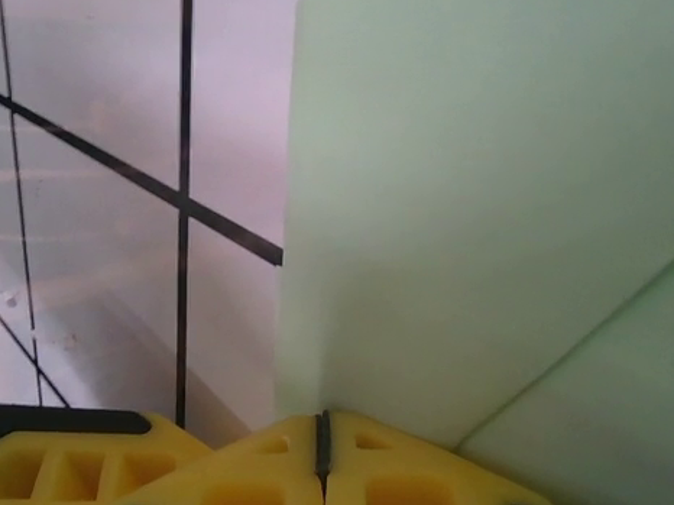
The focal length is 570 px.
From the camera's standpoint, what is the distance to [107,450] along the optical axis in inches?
4.23

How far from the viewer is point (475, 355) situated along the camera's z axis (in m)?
0.07

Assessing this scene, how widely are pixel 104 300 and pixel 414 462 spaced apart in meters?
0.11

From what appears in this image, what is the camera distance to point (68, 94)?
14.3cm

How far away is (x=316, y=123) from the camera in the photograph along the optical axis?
8.3 cm

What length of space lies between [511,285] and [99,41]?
0.11 metres

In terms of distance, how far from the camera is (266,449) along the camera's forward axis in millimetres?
79

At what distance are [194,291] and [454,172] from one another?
0.231 feet

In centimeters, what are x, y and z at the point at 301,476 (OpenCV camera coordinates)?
(-0.4, 2.8, 7.1)

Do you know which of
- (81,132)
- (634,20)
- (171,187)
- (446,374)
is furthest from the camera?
(81,132)

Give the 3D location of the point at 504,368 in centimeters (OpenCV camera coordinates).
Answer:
(2.0, 1.4, 7.1)

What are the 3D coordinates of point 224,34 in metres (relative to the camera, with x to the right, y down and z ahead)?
(-0.019, -0.037, 0.095)

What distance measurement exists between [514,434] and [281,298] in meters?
0.04

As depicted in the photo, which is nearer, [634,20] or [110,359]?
[634,20]

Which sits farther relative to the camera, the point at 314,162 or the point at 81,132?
the point at 81,132

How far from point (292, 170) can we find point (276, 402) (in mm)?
44

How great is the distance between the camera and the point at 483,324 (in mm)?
72

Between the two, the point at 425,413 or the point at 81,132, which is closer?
the point at 425,413

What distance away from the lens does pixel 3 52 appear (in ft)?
0.56

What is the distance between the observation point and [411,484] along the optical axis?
72mm

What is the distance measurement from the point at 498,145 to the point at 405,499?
0.147 ft

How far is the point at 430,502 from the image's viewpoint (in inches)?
2.85

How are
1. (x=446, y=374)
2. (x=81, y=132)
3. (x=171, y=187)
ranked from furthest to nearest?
1. (x=81, y=132)
2. (x=171, y=187)
3. (x=446, y=374)
